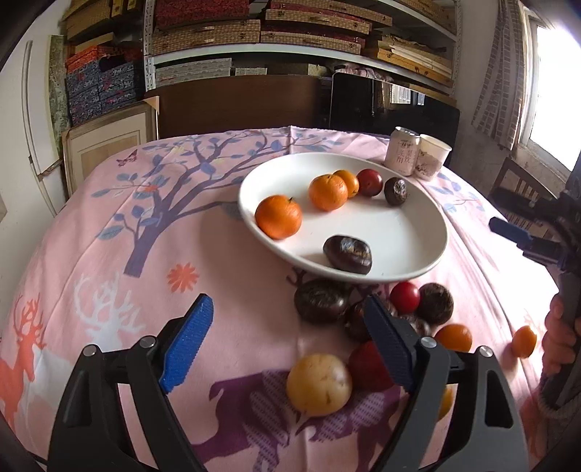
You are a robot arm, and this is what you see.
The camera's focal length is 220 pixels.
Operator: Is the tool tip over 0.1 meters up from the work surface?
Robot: no
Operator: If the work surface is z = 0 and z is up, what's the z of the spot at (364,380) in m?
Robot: about 0.02 meters
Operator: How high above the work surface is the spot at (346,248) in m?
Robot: about 0.03 meters
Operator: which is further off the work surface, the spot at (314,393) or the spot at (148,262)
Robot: the spot at (314,393)
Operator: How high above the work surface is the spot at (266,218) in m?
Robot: about 0.04 meters
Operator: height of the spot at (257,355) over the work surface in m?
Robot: about 0.00 meters
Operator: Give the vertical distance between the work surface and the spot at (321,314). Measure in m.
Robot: about 0.02 meters
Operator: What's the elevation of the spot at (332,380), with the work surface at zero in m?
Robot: about 0.03 meters
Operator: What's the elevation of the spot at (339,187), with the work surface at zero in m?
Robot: about 0.04 meters
